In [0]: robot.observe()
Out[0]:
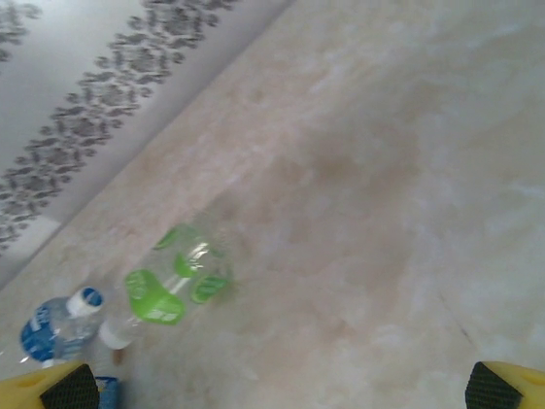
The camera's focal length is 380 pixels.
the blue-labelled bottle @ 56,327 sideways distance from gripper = Left by 24 cm.
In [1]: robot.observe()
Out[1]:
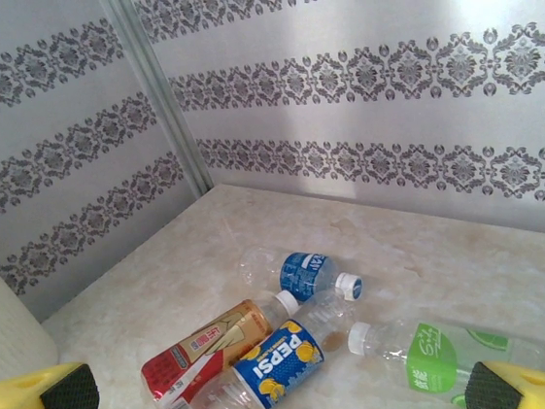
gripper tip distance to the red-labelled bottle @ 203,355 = 32 cm.
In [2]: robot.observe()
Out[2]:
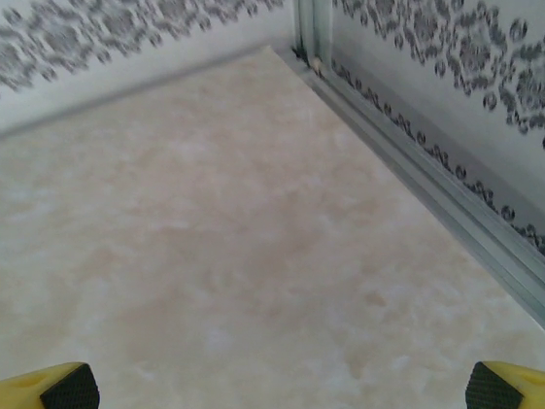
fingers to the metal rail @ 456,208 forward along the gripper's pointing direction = 22 cm.
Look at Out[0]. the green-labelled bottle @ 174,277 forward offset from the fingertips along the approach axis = 19 cm.
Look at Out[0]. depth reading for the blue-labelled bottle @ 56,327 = 40 cm.
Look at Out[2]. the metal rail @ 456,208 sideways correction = Right by 14 cm.
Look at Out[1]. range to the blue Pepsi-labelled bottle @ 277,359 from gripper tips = 28 cm.
